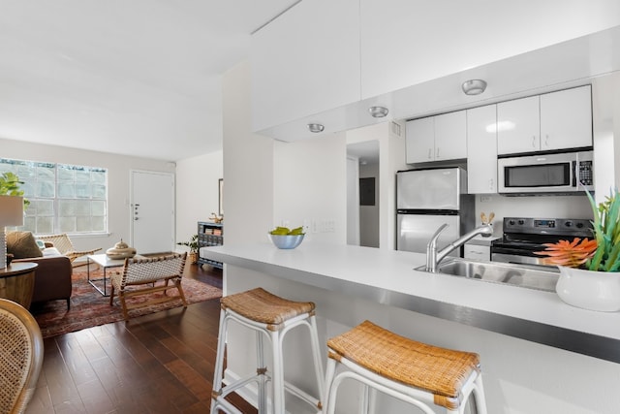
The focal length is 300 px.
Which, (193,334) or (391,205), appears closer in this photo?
(193,334)

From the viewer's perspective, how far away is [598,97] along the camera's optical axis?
107 inches

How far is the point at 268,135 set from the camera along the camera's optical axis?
6.37ft

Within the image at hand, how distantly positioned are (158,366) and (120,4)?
7.76 ft

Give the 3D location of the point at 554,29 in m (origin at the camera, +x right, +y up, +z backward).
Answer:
(0.73, 0.53, -0.90)

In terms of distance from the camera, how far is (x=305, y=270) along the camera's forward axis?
3.77ft

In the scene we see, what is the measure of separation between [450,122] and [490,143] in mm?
501

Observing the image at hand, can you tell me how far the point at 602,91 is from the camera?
269 centimetres

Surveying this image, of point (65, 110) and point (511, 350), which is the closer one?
point (511, 350)

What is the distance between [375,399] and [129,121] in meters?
4.31

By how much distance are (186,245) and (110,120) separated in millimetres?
3429

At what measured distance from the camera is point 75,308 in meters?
3.42

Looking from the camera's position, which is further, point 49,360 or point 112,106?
point 112,106

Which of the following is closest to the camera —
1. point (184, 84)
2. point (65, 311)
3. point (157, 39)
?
point (157, 39)

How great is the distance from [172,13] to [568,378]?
7.75 ft

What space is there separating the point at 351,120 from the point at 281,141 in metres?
0.54

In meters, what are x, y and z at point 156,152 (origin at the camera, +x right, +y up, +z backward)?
(-3.18, 1.12, -6.27)

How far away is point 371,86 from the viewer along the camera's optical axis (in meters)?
1.31

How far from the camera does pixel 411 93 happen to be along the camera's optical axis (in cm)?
127

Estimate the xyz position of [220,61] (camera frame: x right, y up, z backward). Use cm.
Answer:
(-69, 111, -231)

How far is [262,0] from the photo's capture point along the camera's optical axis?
5.35 ft

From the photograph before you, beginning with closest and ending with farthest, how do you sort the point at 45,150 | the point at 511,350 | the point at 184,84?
the point at 511,350 → the point at 184,84 → the point at 45,150

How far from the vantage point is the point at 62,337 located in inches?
106
